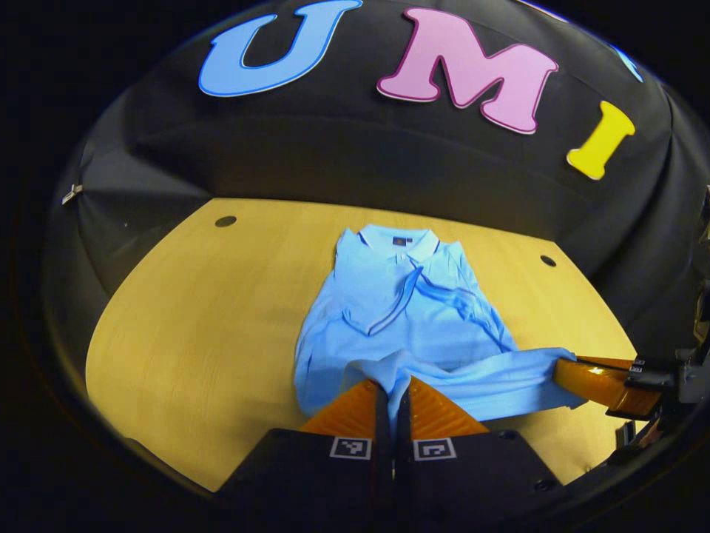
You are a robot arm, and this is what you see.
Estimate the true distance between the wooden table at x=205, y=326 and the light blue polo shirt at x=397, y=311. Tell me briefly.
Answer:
Straight line: 27.5 cm.
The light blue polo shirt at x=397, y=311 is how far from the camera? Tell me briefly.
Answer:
It's roughly 31.5 cm from the lens.
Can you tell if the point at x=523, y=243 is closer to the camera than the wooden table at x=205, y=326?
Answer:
no
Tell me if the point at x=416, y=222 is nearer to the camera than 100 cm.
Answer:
yes
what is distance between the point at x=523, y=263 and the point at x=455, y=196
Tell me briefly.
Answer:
Estimated: 23.8 cm.
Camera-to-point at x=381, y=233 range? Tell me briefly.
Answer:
47.2 cm or so.
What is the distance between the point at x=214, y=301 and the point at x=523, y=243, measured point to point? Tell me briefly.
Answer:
Somewhere around 69.9 cm.
